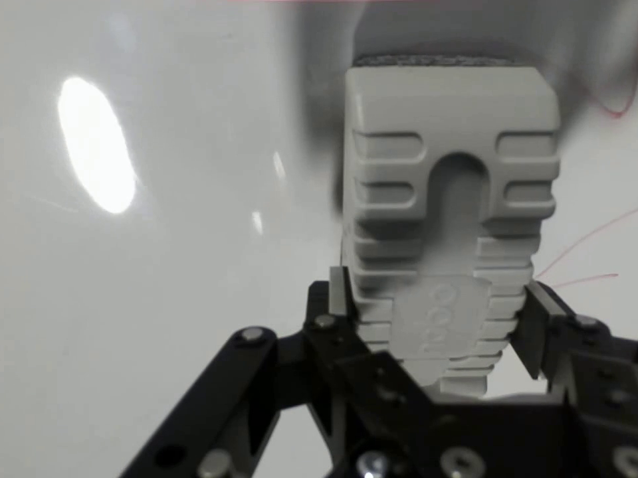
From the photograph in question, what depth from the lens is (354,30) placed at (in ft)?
0.51

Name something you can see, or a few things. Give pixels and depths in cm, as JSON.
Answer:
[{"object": "grey eraser", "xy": [451, 220], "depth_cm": 14.0}]

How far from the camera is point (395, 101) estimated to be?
127 millimetres

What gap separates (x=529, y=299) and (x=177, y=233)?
13.7 centimetres

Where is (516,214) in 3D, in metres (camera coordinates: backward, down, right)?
(-0.136, -0.007, 0.056)

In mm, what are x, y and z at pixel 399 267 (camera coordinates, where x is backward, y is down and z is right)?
(-146, 9, 24)

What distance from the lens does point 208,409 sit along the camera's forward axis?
0.316ft

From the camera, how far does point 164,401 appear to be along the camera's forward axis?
0.26 metres

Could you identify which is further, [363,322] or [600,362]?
[363,322]

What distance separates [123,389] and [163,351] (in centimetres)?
3.8

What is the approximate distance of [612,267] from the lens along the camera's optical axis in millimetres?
213

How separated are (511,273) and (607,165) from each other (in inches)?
2.92

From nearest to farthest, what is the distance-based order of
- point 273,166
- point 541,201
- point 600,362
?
1. point 600,362
2. point 541,201
3. point 273,166

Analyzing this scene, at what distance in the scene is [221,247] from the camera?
0.21 meters

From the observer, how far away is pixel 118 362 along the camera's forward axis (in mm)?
246

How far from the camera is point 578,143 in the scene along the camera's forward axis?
0.18m

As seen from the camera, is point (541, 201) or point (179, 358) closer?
point (541, 201)

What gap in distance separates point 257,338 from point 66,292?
13.6 centimetres
